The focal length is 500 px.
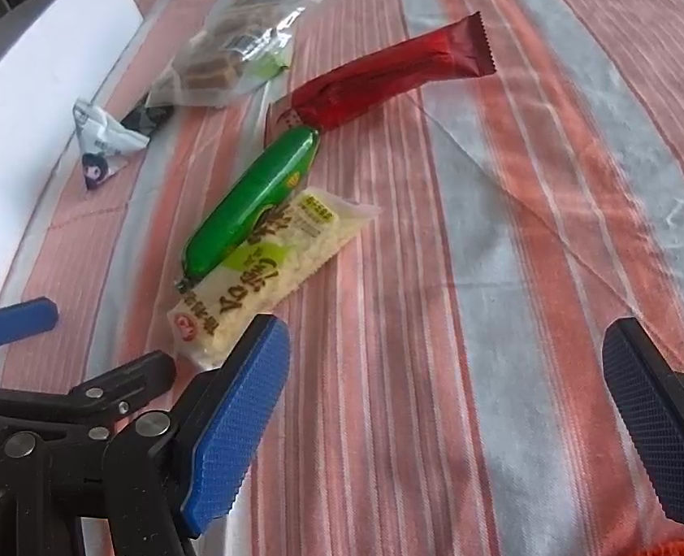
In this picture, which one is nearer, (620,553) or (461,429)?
(620,553)

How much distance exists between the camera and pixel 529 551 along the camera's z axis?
132 millimetres

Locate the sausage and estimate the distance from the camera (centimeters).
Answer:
[253, 205], 23.3 centimeters

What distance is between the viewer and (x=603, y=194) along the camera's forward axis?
188 millimetres

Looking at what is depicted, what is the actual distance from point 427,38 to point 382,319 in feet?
0.471

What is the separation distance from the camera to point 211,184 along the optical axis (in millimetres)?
281

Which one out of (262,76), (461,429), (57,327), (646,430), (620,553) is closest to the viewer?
(646,430)

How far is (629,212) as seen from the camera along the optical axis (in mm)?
179

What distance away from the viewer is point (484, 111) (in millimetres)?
239

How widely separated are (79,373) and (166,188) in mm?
125

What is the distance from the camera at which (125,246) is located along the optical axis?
0.915 ft

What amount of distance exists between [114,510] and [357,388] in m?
0.125

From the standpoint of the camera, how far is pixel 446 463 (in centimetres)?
15.7

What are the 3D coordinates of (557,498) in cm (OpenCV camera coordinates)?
(6.3, 7.2, 13.7)

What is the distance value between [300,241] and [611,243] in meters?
0.127

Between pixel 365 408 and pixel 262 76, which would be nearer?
pixel 365 408

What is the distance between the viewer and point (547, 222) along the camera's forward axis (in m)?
0.191

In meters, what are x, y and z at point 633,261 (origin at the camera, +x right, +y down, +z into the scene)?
(0.110, -0.003, 0.167)
